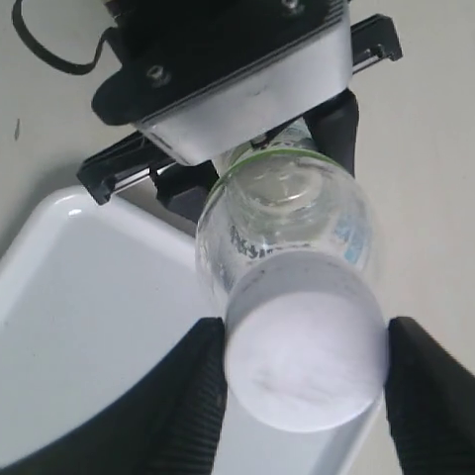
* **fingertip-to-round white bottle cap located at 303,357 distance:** 2.5 cm
